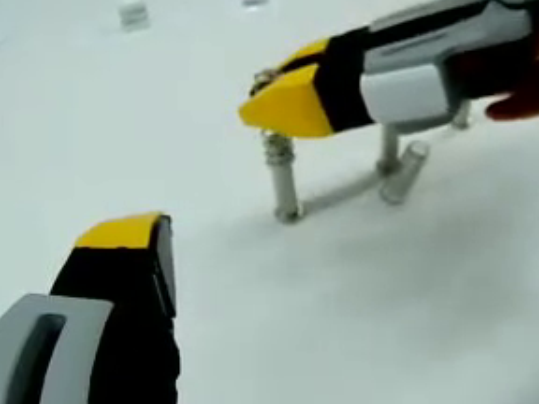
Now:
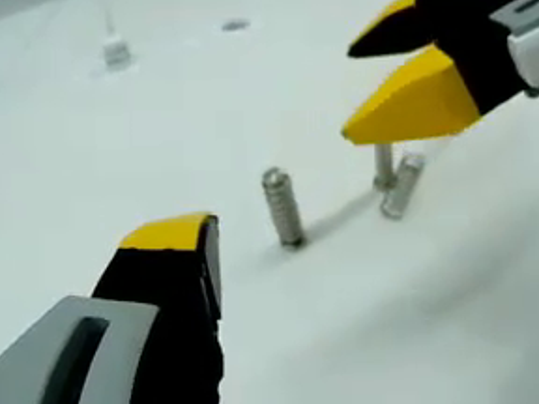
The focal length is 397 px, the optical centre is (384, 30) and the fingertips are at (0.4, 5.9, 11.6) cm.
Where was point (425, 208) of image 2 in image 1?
[426, 197]
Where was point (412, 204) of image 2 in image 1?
[413, 191]
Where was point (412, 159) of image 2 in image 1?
[418, 147]
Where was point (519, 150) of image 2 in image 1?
[523, 152]
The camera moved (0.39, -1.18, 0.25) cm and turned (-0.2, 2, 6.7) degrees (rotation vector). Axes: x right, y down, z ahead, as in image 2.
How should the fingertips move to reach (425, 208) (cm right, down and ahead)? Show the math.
Same point in image 1: (426, 197)
Lens distortion: too large to triangulate
Depth by eye ≈ 23.3 cm
Right of the camera ≈ 2.6 cm
Down from the camera ≈ 11.3 cm
From the fingertips = (right, down, depth) − fingertips = (2.6, 11.3, 23.3) − (0.4, 5.9, 11.6) = (2.2, 5.4, 11.7) cm
Between the fingers? no
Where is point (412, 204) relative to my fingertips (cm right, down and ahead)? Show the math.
Same point in image 1: (413, 191)
Lens distortion: too large to triangulate
Depth by eye ≈ 23.8 cm
Right of the camera ≈ 1.8 cm
Down from the camera ≈ 11.2 cm
From the fingertips = (right, down, depth) − fingertips = (1.8, 11.2, 23.8) − (0.4, 5.9, 11.6) = (1.4, 5.3, 12.2) cm
Between the fingers? no
